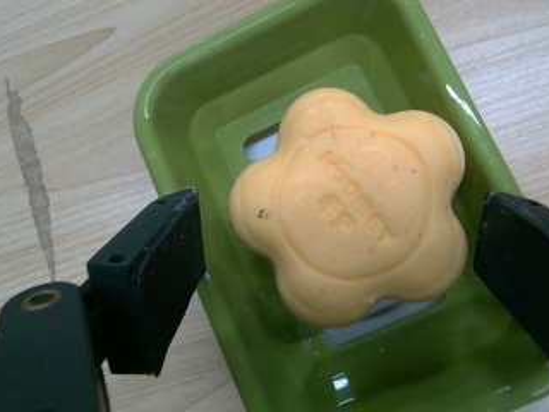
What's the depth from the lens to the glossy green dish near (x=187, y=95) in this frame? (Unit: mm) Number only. 126
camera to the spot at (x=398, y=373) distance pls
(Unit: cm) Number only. 11.9
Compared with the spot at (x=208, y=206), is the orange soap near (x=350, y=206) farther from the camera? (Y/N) N.
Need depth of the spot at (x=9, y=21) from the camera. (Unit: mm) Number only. 178
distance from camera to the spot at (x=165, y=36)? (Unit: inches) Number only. 6.3
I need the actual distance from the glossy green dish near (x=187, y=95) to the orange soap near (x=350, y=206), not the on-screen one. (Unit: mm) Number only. 69
